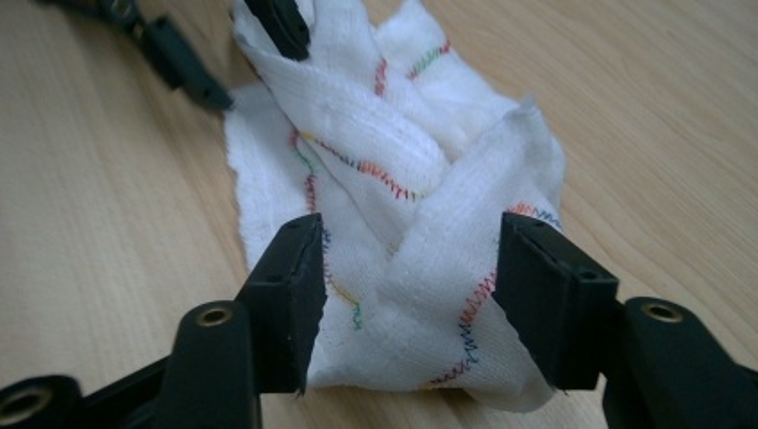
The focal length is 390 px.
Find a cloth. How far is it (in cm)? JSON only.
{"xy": [378, 138], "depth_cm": 13.3}
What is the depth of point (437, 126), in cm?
14.9
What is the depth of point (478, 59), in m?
0.23
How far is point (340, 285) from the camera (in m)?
0.14
